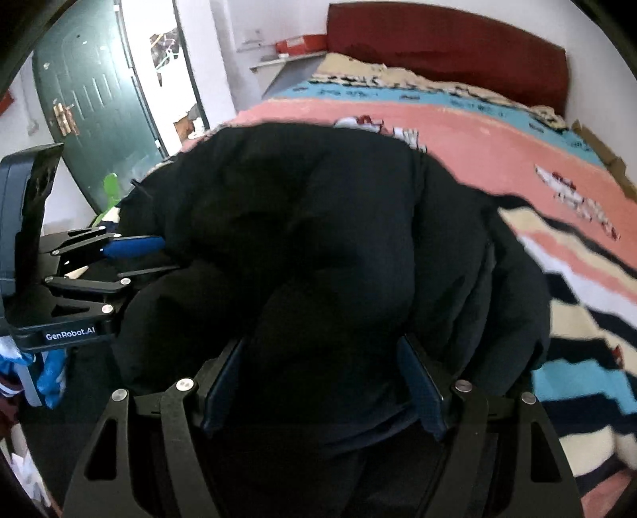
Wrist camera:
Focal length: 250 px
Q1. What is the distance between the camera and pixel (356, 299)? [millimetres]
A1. 103mm

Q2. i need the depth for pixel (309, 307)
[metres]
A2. 0.104m

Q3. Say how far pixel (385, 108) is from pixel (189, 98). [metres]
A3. 2.535m

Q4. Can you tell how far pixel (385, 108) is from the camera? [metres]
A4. 0.622m

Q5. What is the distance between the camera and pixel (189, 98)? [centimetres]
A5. 189.8cm

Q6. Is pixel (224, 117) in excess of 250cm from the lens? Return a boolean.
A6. false

